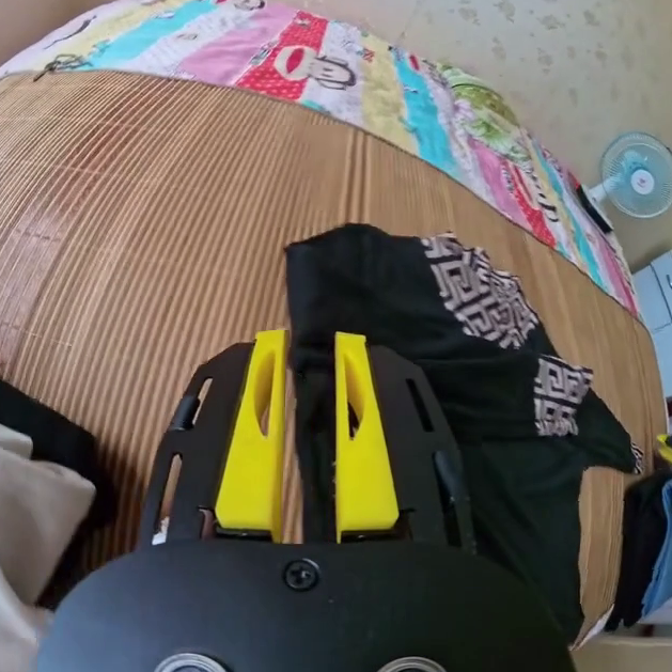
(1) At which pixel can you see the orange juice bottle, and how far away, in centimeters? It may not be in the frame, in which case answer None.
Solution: None
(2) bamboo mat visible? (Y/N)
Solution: Y.
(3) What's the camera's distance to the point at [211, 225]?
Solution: 23.4 centimetres.
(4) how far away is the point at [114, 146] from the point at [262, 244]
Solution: 20.2 centimetres.
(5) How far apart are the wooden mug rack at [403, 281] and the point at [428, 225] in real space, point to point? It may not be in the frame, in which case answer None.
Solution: None
